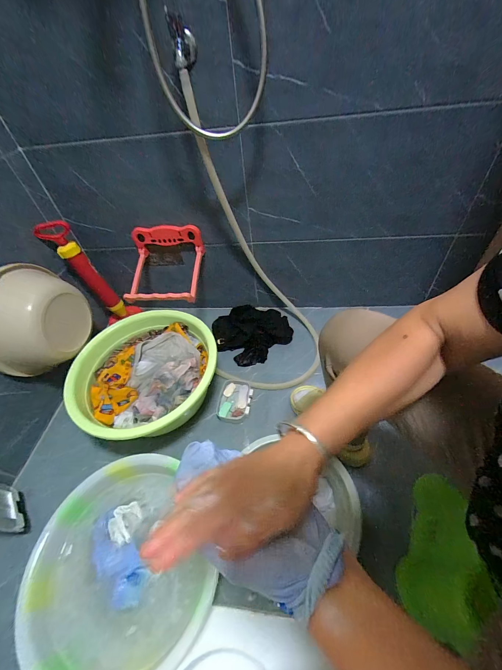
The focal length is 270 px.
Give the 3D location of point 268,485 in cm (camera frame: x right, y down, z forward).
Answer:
(1.5, 12.7, 22.6)

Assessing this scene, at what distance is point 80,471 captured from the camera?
0.720 m

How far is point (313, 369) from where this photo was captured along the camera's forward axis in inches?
33.46

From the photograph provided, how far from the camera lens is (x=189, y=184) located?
2.350 ft

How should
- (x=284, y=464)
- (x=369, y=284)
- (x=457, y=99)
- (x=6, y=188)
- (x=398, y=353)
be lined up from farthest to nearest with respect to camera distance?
(x=369, y=284), (x=6, y=188), (x=457, y=99), (x=398, y=353), (x=284, y=464)

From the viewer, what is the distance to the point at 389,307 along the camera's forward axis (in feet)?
3.320

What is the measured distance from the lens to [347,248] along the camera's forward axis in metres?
0.870

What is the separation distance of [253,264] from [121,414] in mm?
628

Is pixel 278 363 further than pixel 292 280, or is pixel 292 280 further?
pixel 292 280

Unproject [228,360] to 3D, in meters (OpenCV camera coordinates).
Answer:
(-0.079, 0.087, 0.919)

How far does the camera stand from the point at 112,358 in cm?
80.4

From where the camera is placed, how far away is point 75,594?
19.47 inches

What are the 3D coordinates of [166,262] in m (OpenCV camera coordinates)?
(-0.301, -0.257, 0.957)

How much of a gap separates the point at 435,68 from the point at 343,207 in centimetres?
30.6

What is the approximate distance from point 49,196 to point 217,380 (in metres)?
0.764

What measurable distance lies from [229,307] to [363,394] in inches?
34.33

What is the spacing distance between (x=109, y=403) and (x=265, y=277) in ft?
2.117

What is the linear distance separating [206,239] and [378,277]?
1.988 feet

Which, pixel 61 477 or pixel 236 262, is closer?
pixel 61 477

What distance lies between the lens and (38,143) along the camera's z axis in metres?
0.723

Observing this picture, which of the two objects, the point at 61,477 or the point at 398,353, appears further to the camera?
the point at 61,477

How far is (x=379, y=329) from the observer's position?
38.3 centimetres

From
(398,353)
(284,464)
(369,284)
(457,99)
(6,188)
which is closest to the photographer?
(284,464)
